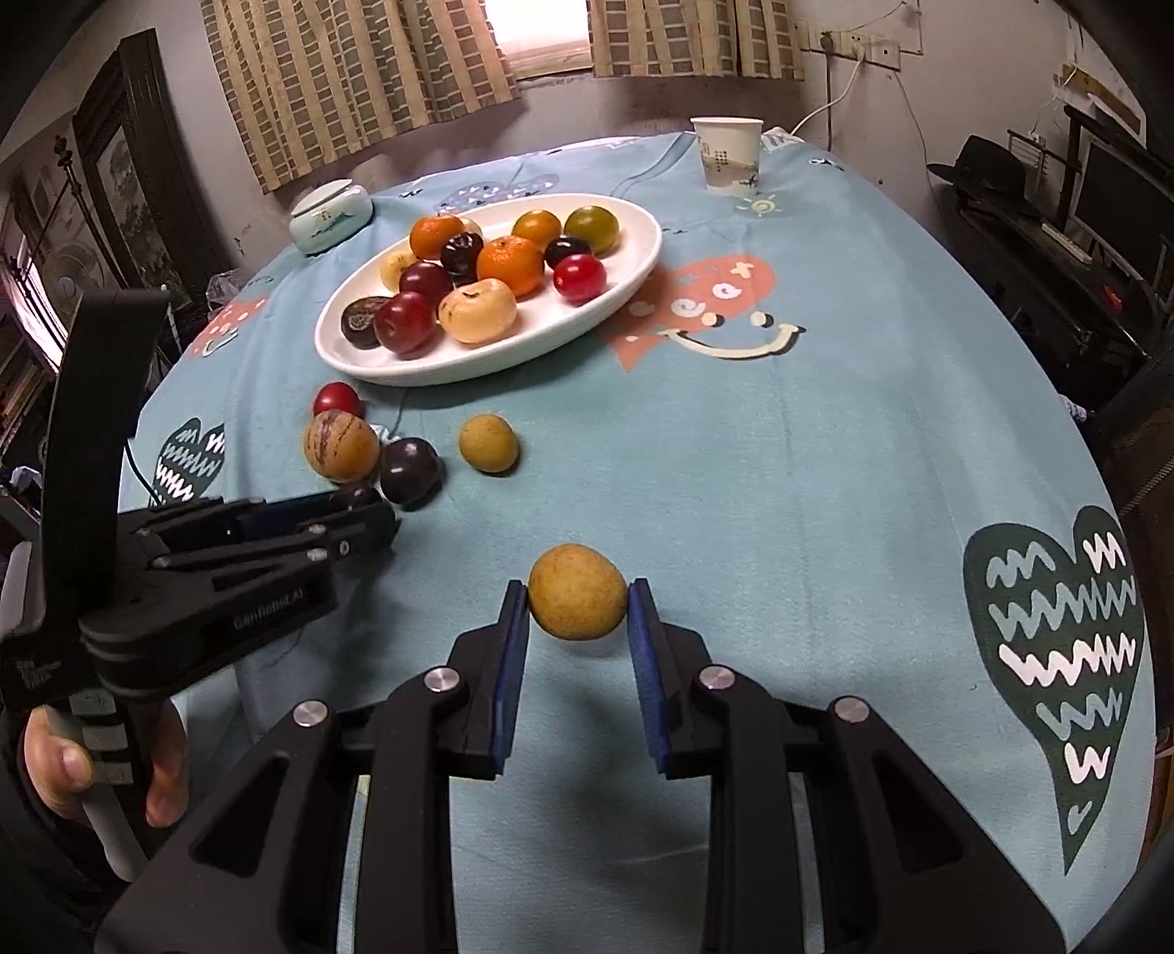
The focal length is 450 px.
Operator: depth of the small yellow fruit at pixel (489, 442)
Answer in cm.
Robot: I'd say 19.3 cm.
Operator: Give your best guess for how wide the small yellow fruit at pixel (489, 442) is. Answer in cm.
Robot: I'd estimate 2.5 cm.
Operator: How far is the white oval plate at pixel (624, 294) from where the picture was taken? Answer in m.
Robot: The camera is 0.227 m from the white oval plate at pixel (624, 294).
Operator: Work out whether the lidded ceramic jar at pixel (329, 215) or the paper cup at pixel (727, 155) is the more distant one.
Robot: Farther: the lidded ceramic jar
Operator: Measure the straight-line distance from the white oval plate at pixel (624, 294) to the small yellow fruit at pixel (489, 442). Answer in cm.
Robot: approx 11.0 cm
